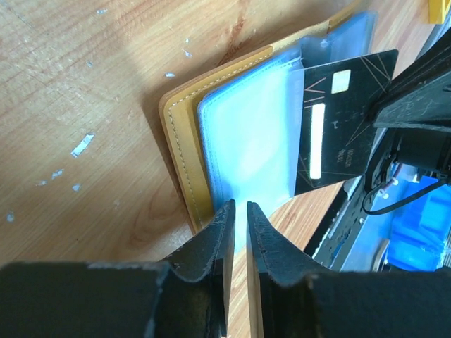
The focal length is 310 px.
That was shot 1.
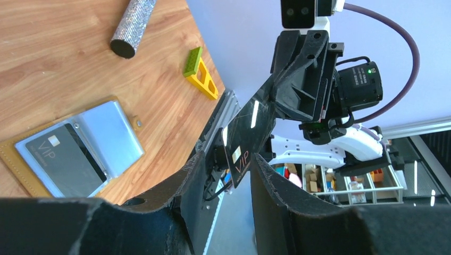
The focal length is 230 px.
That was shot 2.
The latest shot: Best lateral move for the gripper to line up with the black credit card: left.
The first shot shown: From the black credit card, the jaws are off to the left as seen in the photo.
